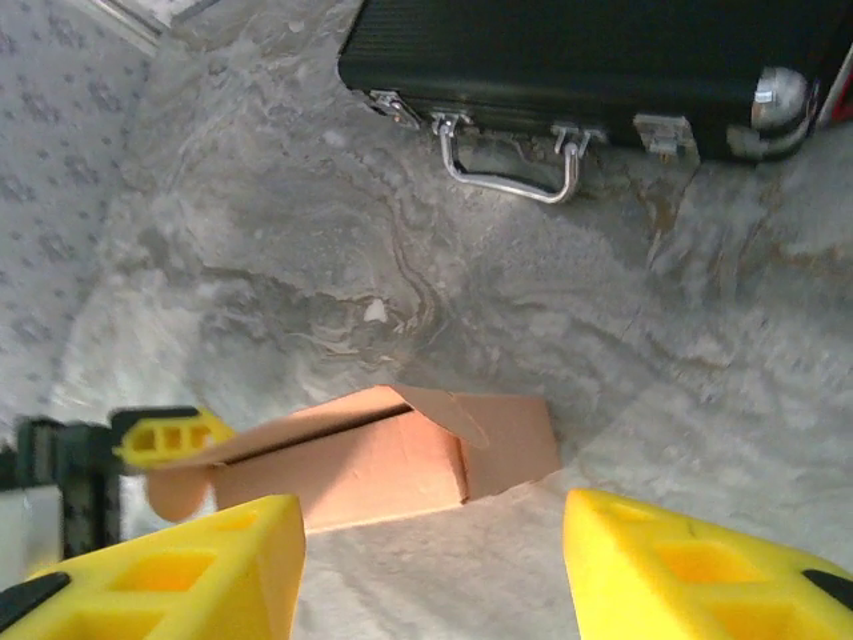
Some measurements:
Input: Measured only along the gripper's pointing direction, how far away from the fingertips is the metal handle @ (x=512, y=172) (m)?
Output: Roughly 0.280 m ahead of the tips.
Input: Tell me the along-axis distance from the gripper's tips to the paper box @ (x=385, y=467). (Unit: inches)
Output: 3.7 in.
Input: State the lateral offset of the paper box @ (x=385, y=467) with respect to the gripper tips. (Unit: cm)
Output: 1.8 cm to the left, approximately.
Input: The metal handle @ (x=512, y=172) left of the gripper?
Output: Nope.
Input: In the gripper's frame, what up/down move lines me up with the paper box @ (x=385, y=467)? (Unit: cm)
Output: Shift 7.0 cm down.
